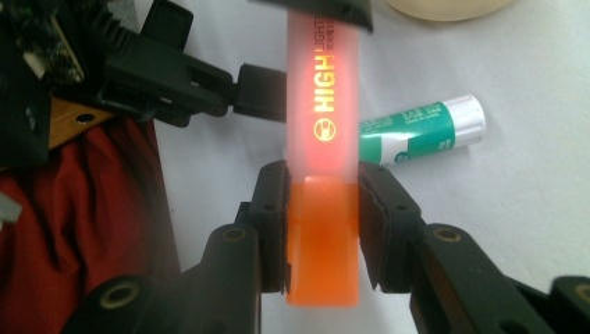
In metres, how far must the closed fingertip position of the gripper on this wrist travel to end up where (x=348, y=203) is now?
0.033

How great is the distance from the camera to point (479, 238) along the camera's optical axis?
0.498ft

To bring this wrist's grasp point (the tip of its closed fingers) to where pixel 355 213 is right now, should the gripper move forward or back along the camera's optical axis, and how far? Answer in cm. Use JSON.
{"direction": "back", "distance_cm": 3.0}

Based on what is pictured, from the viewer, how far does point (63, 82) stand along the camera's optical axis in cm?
11.6

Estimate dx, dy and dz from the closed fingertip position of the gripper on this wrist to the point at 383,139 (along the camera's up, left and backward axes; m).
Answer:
(0.019, -0.033, -0.032)

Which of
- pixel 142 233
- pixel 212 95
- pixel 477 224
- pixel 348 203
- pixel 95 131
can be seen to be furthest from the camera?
pixel 95 131

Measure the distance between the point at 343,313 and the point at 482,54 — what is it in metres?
0.160

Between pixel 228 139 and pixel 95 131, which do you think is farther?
pixel 95 131

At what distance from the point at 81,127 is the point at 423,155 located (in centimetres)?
27.5

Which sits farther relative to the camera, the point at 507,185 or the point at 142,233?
the point at 142,233

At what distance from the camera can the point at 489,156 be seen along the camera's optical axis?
0.157m

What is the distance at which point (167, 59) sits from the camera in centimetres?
12.3

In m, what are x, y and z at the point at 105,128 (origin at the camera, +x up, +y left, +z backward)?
(0.035, 0.175, -0.278)

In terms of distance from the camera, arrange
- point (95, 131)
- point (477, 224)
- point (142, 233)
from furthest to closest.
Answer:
1. point (95, 131)
2. point (142, 233)
3. point (477, 224)

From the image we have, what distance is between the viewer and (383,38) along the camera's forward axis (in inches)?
7.03

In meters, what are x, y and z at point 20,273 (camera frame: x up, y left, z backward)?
(-0.080, 0.204, -0.224)

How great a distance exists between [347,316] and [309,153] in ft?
0.380

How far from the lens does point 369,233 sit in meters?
0.078

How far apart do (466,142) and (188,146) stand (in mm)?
157

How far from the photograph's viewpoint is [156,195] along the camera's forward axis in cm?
26.4

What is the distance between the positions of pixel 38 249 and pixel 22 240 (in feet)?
0.053

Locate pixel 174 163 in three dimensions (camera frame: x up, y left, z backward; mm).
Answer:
(2, 76, -191)

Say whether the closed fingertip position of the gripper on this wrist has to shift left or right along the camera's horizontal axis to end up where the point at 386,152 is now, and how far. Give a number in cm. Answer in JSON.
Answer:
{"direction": "right", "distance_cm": 3.5}

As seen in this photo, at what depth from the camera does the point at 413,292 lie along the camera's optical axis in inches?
2.73

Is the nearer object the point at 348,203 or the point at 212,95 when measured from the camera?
the point at 348,203

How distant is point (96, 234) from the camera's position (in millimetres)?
236

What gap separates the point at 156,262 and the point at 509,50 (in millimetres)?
280
